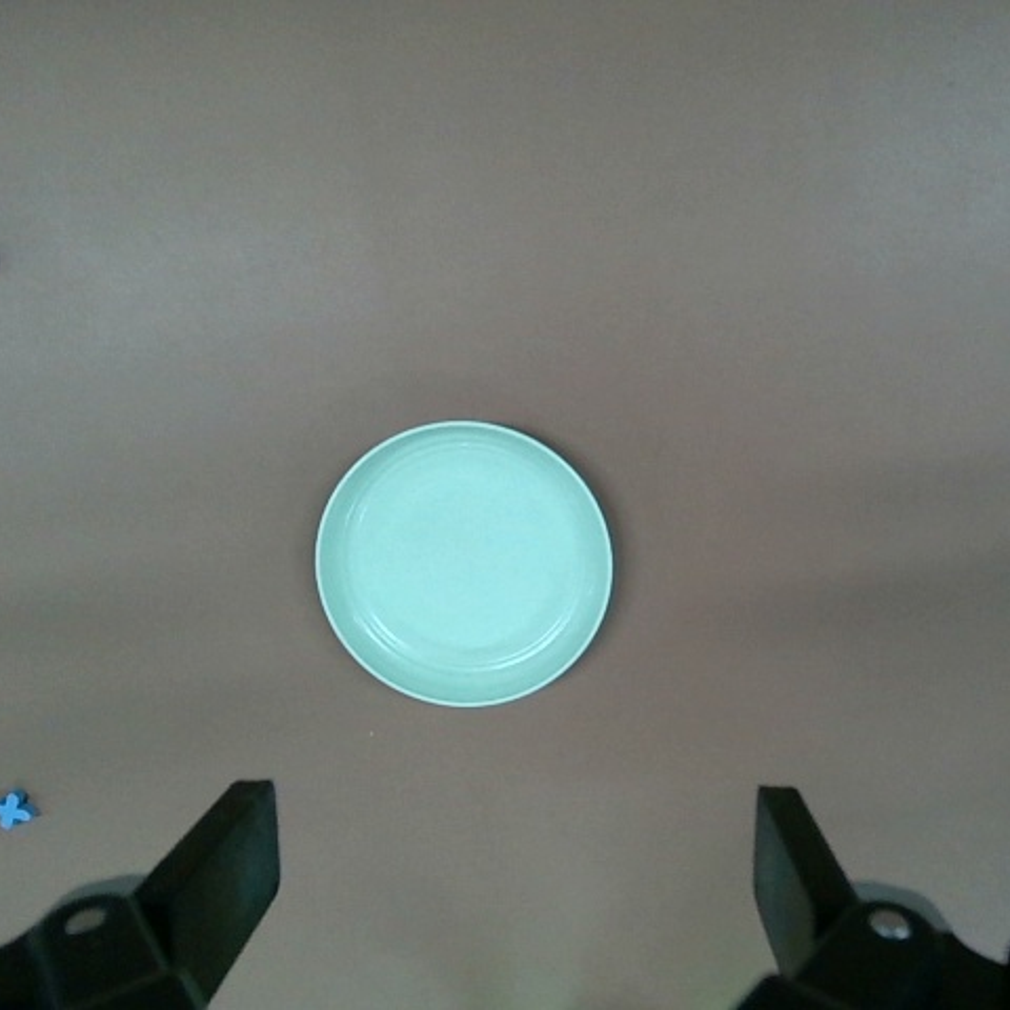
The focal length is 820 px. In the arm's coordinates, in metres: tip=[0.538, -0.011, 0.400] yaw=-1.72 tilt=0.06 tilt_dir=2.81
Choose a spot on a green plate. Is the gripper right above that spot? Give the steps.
Green plate: pixel (466, 562)
Spot straight below the gripper: (562, 493)
Error right in the image: about -0.069 m
Error up in the image: about -0.049 m
Image right, in the arm's axes = (cos(yaw), sin(yaw)) = (cos(-1.72), sin(-1.72)) = (-0.149, -0.989)
Image up, in the arm's axes = (-sin(yaw), cos(yaw)) = (0.989, -0.149)
Move = error right * image right + error up * image up = -0.069 * (-0.149, -0.989) + (-0.049) * (0.989, -0.149) = (-0.038, 0.076) m
Target = tip + move = (0.538, -0.011) + (-0.038, 0.076) = (0.500, 0.065) m
Distance to move = sqrt((-0.038)^2 + 0.076^2) = 0.085 m
Lined up (within 0.02 m)? 0.085 >= 0.02, so no
